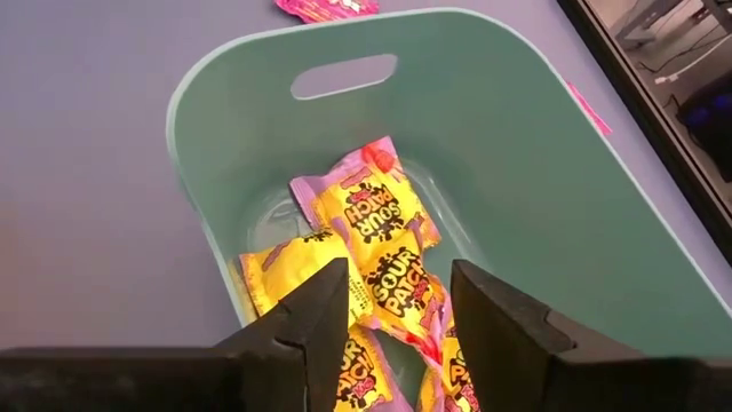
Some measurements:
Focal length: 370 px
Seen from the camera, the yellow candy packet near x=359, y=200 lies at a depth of 241 millimetres.
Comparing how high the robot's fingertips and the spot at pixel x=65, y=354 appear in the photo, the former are higher.
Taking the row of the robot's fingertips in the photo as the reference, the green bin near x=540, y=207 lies above it.
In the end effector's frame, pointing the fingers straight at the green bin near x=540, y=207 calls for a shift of 92 millimetres right and 23 millimetres down.
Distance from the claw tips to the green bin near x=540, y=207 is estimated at 147 millimetres.
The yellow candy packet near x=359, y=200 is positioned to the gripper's left.
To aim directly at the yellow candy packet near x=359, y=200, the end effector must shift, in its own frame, down.
